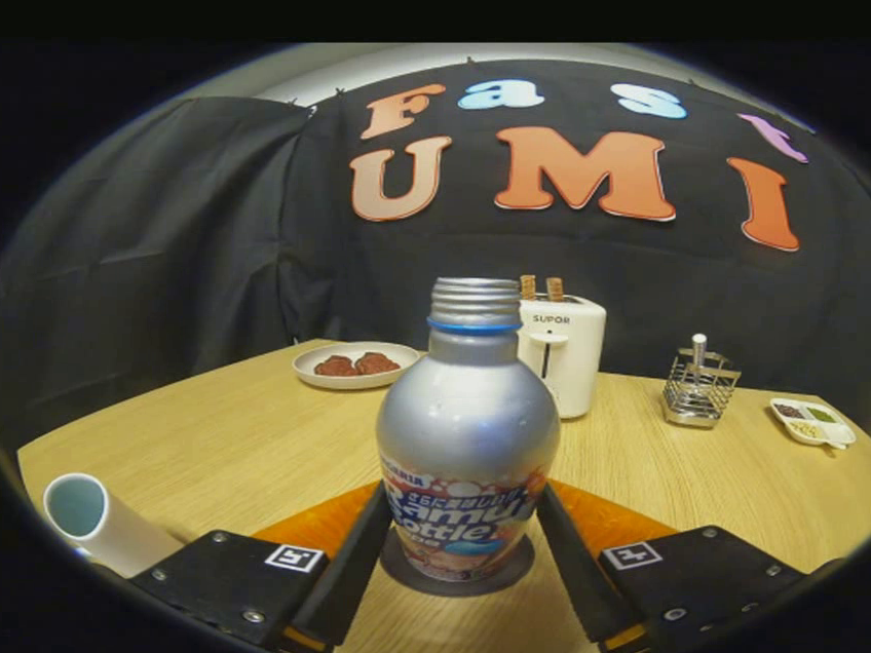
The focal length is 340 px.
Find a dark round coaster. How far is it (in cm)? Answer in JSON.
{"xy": [402, 571], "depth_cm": 15.0}
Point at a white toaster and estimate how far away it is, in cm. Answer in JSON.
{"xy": [562, 333], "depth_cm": 34.1}
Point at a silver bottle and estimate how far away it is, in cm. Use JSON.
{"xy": [466, 417], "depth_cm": 9.8}
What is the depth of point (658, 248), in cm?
48.4
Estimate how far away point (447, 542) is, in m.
0.116
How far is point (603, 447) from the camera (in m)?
0.310
